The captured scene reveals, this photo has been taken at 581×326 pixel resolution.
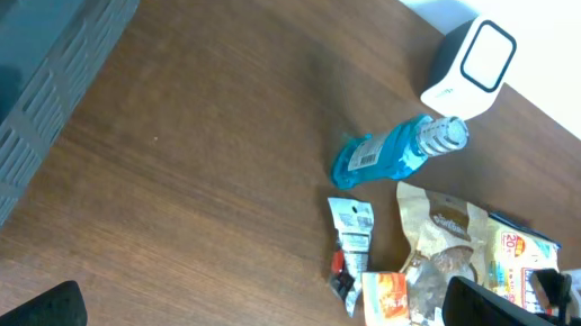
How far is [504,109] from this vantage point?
64.8cm

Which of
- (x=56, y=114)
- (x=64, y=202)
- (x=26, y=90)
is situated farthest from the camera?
(x=64, y=202)

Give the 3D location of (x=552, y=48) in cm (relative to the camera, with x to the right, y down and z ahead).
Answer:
(39.4, -17.2, 57.6)

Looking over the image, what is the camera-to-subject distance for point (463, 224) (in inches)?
20.98

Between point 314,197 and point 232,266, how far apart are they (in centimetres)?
13.3

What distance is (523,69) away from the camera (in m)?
0.628

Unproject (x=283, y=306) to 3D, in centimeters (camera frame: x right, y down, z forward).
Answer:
(-0.9, 16.6, 42.0)

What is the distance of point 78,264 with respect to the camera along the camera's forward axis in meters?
0.336

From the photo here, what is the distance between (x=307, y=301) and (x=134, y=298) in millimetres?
197

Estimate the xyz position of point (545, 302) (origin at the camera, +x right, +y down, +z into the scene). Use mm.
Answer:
(315, 174, 467)

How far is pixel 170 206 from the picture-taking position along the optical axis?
0.383 metres

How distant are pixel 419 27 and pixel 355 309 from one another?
1.429 feet

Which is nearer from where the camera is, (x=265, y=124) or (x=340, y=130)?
(x=265, y=124)

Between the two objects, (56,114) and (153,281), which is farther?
(153,281)

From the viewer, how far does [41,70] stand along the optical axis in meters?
0.166

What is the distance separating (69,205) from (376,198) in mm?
368

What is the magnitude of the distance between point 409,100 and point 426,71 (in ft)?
0.212

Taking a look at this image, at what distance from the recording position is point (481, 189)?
0.591m

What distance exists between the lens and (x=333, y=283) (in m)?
0.445

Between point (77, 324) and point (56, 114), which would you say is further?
point (56, 114)

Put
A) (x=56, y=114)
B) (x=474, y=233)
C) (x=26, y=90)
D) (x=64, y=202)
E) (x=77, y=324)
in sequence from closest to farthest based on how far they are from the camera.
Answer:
(x=77, y=324) < (x=26, y=90) < (x=56, y=114) < (x=64, y=202) < (x=474, y=233)

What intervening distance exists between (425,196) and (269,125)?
0.235 m

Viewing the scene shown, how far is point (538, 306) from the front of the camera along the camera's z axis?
539mm
